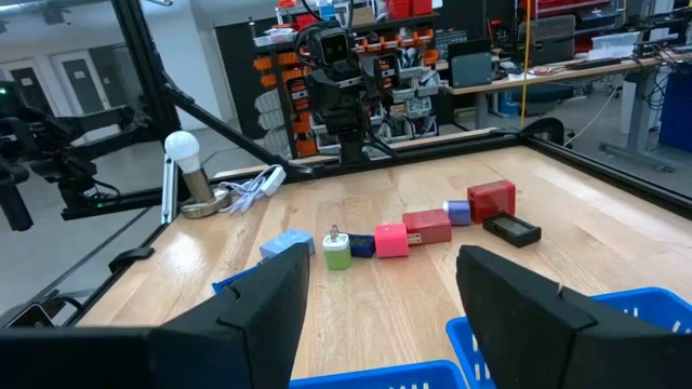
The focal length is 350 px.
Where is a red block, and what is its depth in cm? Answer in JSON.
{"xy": [491, 196], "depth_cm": 45.3}
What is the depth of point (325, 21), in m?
0.61
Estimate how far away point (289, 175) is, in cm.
73.8
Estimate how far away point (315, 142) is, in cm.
287.9
